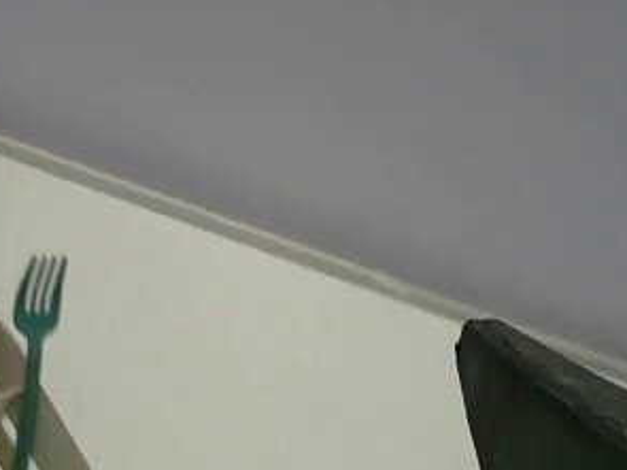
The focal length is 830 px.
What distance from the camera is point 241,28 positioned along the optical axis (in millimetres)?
668

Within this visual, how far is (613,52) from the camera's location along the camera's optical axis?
0.689 meters

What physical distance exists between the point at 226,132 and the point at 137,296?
17.4 centimetres

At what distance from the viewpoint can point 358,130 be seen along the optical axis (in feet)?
2.427

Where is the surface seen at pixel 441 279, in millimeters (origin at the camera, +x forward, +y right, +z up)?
(871, 130, -46)

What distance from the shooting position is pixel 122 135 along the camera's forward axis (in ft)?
2.430

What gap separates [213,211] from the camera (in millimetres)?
802

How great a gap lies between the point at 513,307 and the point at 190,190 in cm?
36.7

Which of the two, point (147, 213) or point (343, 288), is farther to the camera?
point (343, 288)

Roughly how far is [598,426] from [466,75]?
632 mm

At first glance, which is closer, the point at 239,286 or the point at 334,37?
the point at 334,37

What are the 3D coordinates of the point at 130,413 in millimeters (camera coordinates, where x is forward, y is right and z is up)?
(583, -131, -127)

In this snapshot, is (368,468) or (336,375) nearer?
(368,468)

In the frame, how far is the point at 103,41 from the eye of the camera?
674 millimetres

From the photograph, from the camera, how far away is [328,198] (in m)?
0.793

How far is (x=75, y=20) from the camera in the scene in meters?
0.659

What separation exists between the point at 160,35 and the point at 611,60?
366 millimetres

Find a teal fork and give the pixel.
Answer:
(32,354)
